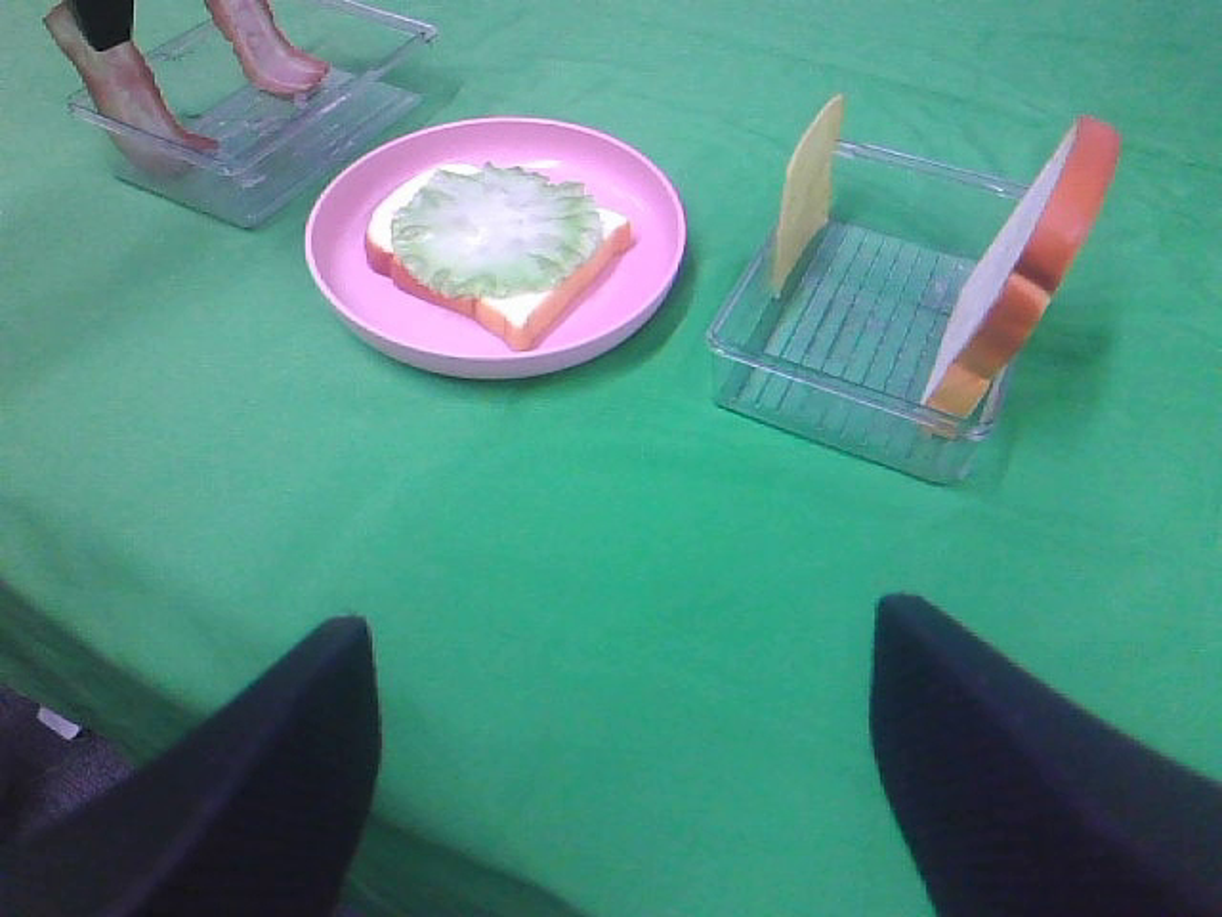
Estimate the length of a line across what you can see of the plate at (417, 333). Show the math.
Physical size ≈ 20.0 cm
Opposite edges: (306, 247), (682, 247)
Size in the image = 682 - 306 = 376 px
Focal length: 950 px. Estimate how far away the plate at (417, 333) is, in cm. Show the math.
Distance = focal length * physical size / size in the image = 950 * 20.0 / 376 = 50.5 cm
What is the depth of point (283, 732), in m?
0.089
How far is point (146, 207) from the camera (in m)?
0.572
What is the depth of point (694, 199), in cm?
58.6
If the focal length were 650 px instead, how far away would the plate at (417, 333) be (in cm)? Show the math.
Distance = focal length * physical size / size in the image = 650 * 20.0 / 376 = 34.6 cm
